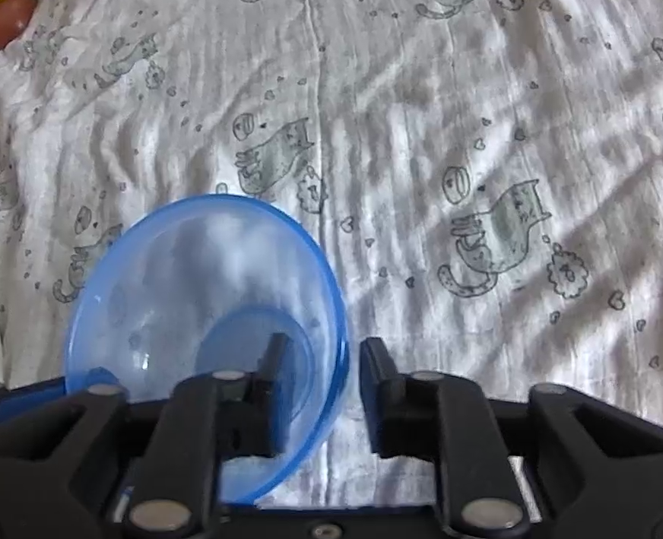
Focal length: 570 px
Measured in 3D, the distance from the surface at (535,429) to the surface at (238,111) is 21.3cm.
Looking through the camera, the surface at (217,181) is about 24.3cm away.
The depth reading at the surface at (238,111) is 25.6cm.
